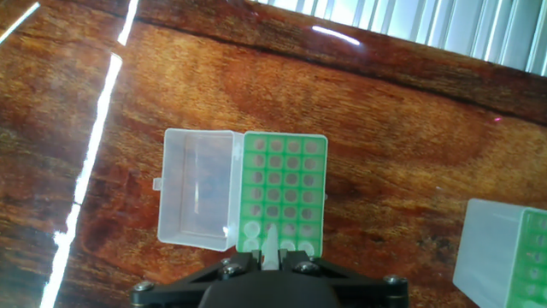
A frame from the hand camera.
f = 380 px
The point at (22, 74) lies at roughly 20.8 inches from the camera.
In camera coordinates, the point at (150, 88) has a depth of 20.7 inches.
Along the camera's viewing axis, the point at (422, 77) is 20.7 inches out.
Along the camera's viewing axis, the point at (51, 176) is 20.7 inches out.
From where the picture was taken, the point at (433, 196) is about 20.6 inches away.
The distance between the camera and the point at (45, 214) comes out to 20.7 inches.
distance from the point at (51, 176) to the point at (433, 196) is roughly 20.4 inches
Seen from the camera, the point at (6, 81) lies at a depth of 20.8 inches.
